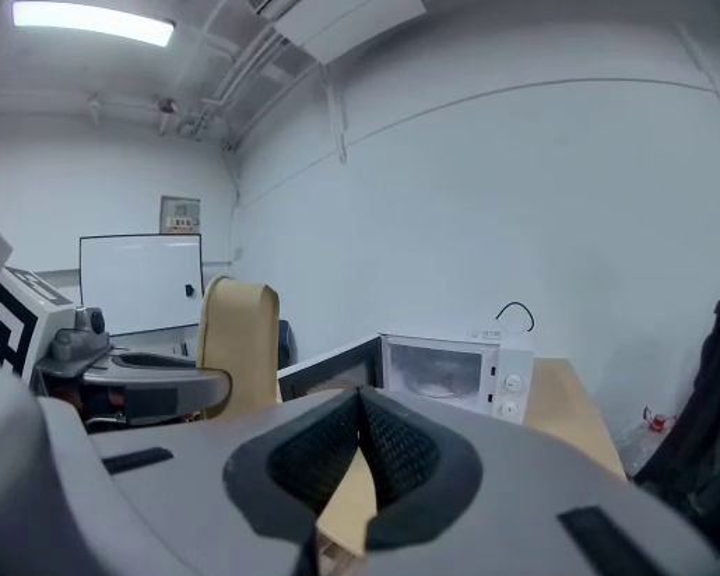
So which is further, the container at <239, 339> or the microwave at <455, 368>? The microwave
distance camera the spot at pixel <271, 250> 185.4cm
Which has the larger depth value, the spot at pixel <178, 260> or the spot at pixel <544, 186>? The spot at pixel <178, 260>
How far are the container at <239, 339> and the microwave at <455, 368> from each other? 66.1cm
